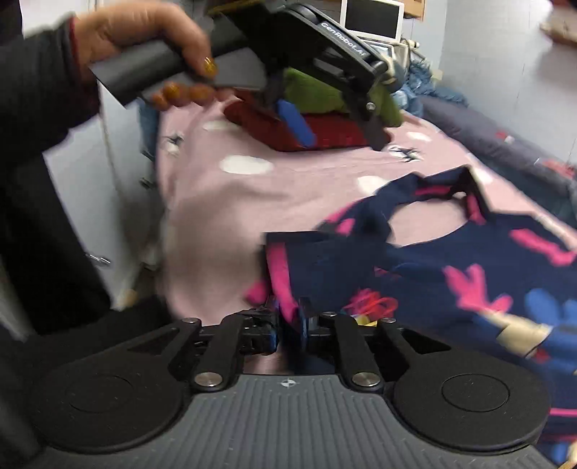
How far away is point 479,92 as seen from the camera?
159.0 centimetres

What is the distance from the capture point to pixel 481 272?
24.6 centimetres

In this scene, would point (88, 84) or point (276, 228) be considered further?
point (276, 228)

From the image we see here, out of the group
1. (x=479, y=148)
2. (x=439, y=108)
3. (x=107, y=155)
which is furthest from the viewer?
(x=439, y=108)

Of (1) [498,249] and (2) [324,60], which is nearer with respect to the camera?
(2) [324,60]

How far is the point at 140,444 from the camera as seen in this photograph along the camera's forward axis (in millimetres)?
32

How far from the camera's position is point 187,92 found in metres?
0.16

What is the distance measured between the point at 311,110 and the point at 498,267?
13.72 inches

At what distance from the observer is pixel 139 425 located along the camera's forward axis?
0.04m

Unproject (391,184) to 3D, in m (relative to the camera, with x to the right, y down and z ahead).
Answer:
(0.144, -0.074, 0.364)

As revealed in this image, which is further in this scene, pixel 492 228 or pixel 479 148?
pixel 479 148

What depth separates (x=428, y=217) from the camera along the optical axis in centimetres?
33.5

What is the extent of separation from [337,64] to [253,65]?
7.0 centimetres

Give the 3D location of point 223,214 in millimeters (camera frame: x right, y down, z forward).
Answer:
(-78, -25, 306)

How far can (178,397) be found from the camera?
4.7 cm

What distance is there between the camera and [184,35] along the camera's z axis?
0.13m

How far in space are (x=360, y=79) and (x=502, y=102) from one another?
2.15 m

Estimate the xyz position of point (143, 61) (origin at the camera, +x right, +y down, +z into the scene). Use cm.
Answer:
(-10.2, -12.1, 13.8)

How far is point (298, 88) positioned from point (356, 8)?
1.31 metres

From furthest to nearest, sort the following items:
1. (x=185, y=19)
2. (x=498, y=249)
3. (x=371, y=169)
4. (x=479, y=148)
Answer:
(x=479, y=148) → (x=371, y=169) → (x=498, y=249) → (x=185, y=19)

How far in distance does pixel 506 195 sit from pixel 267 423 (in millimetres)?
612

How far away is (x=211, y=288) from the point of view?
0.22 meters

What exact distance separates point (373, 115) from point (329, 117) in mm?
289
